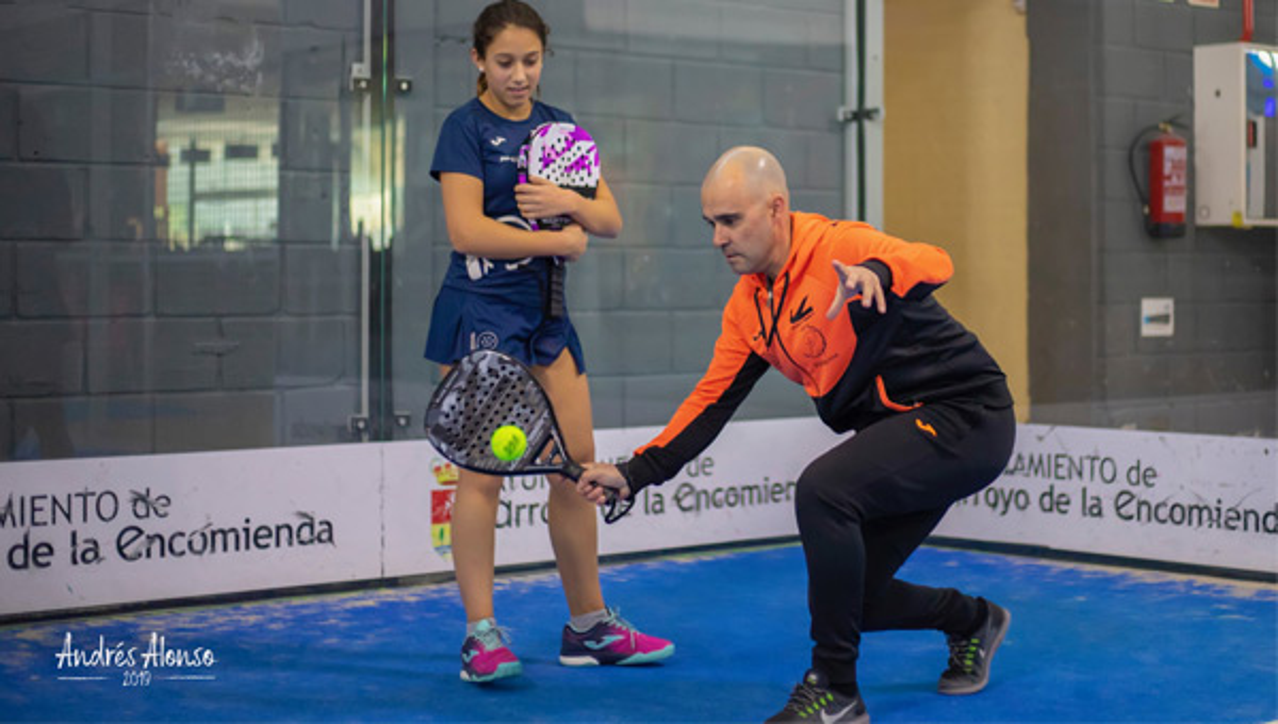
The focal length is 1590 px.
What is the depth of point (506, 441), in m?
3.264
